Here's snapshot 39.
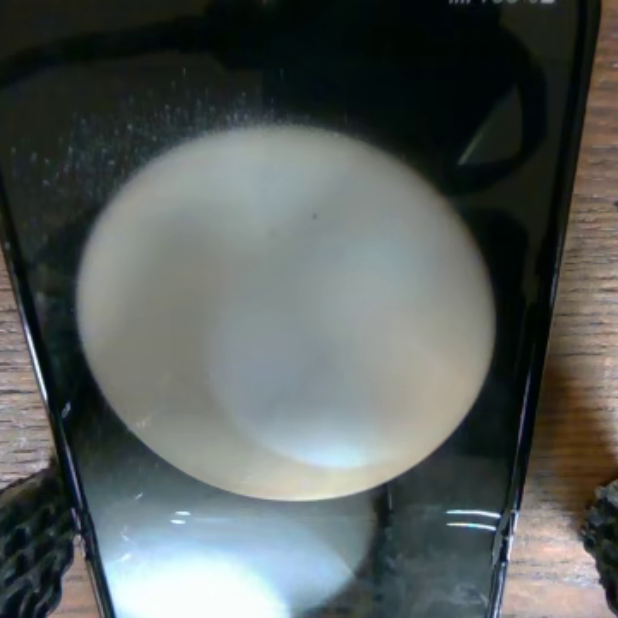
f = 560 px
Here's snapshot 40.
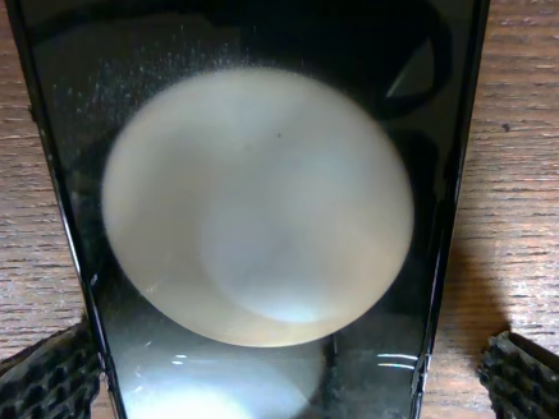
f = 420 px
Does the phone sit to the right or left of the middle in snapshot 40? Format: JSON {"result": "right"}
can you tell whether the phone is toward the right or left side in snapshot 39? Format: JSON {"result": "right"}
